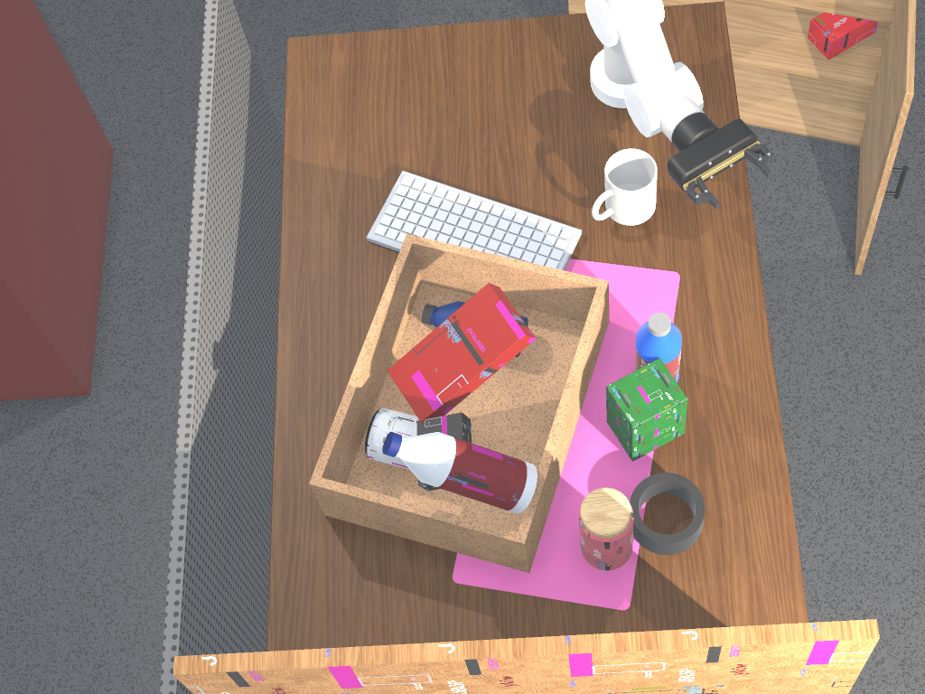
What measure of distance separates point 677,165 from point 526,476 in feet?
1.72

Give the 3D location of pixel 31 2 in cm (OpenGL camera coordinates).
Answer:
(-88.7, 70.9, -304.8)

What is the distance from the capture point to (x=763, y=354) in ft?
6.97

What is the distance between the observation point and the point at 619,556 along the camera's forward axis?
1952 millimetres

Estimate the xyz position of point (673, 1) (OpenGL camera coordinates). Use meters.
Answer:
(0.440, 0.720, -3.089)

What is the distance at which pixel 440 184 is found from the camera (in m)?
2.29

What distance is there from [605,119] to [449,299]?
39.7 centimetres

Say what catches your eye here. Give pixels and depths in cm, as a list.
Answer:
- keyboard [470, 223]: 225.2 cm

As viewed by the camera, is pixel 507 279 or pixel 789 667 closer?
pixel 789 667

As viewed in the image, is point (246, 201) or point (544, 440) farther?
point (246, 201)

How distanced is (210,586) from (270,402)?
0.53m

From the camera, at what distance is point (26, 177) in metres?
2.96

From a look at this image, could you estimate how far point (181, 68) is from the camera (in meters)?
3.64

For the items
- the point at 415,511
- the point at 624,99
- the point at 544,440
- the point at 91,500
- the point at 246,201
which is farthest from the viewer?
the point at 91,500

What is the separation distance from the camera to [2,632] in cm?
302.9

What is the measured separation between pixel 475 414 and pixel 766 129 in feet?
5.14

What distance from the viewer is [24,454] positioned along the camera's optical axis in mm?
3208

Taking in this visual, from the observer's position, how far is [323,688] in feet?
5.41
